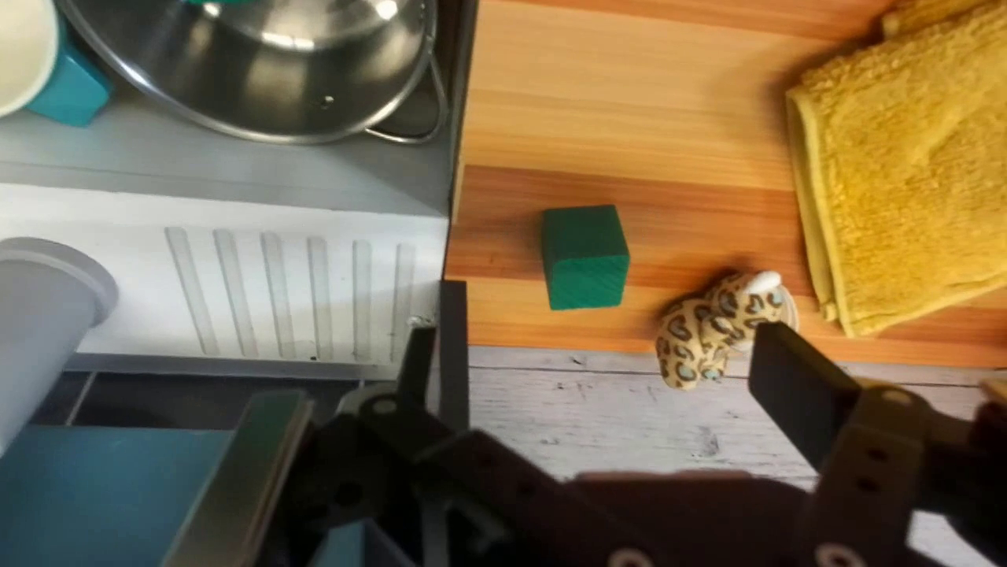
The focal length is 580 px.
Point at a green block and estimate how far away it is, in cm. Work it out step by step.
Position in the image: (586, 256)
Opposite edges: (581, 207), (589, 308)
Size in pixels = sqrt((589 - 581)**2 + (308 - 207)**2) = 101 px
True size ~ 4.0 cm
Depth = focal length * true size / size in pixels = 580 * 4.0 / 101 = 23.0 cm
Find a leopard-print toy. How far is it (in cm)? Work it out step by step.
Position in the image: (684, 342)
Opposite edges: (658, 360), (789, 293)
Size in pixels = sqrt((789 - 658)**2 + (360 - 293)**2) = 147 px
True size ~ 6.2 cm
Depth = focal length * true size / size in pixels = 580 * 6.2 / 147 = 24.5 cm
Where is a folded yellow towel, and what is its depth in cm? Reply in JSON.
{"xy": [905, 164], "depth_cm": 20.6}
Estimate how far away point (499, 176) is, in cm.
21.5
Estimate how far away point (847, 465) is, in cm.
8.7
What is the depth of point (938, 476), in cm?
10.9
